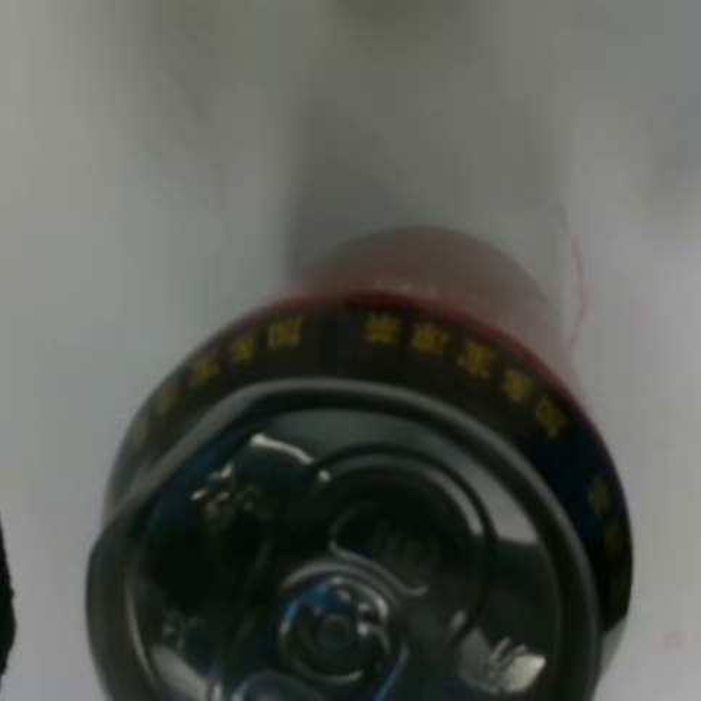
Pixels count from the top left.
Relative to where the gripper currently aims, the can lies 0.2 cm left and 2.6 cm up.
